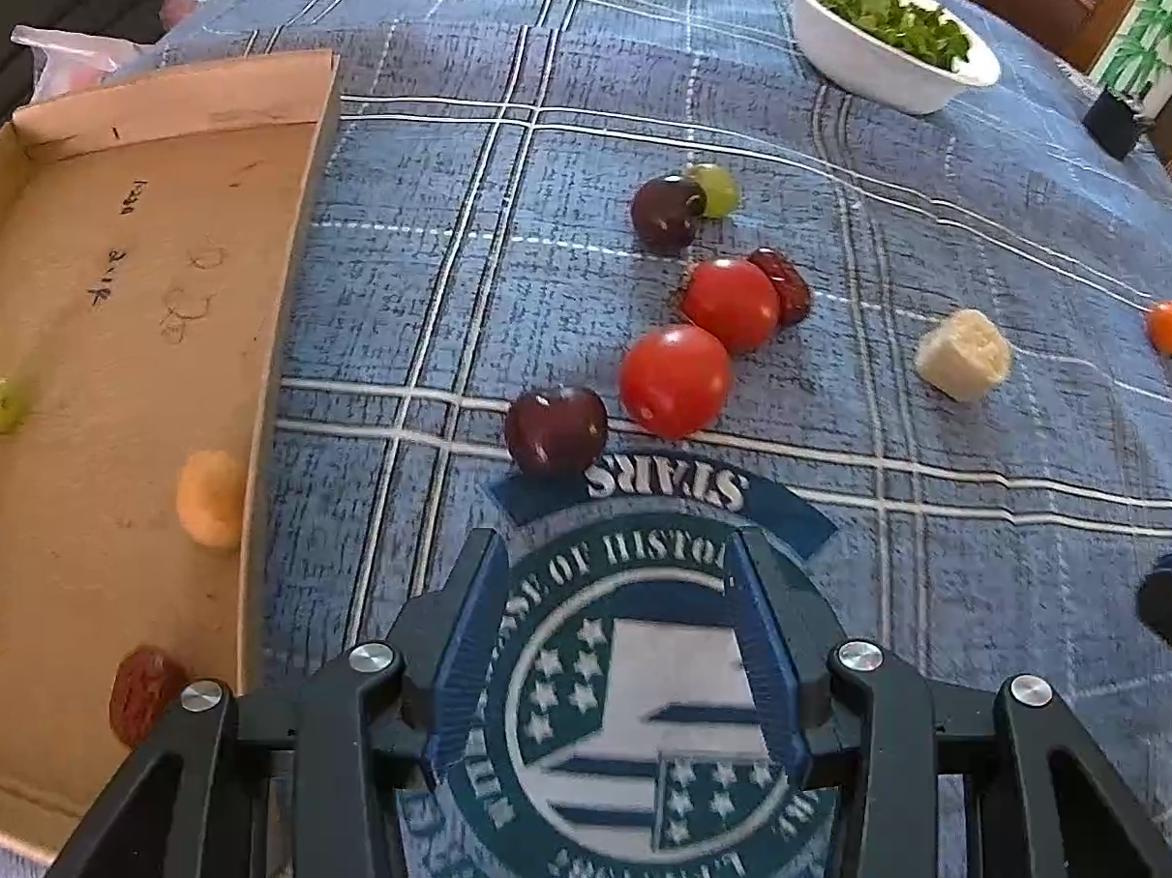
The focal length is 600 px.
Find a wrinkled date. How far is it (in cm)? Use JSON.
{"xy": [784, 282], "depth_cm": 20.2}
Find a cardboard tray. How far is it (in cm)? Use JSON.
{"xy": [286, 257], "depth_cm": 15.7}
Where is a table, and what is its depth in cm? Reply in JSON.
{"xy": [982, 557], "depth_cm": 18.0}
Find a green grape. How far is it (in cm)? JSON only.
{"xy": [712, 186], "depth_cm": 22.5}
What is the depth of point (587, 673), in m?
0.149
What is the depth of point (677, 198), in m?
0.210
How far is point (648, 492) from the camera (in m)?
0.177
